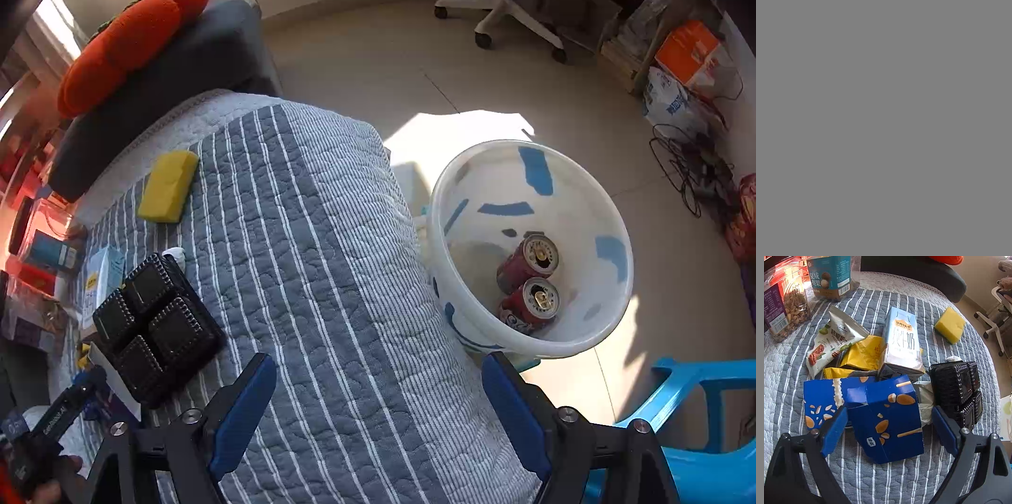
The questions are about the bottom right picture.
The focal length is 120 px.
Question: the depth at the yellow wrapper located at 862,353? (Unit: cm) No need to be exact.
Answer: approx. 16 cm

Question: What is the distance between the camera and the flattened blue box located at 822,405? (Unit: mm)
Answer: approx. 114 mm

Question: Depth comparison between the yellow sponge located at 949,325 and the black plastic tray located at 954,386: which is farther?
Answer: the yellow sponge

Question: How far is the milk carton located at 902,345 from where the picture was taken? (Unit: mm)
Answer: approx. 135 mm

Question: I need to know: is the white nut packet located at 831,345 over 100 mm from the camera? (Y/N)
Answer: Y

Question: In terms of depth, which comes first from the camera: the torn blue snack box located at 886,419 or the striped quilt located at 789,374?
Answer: the torn blue snack box

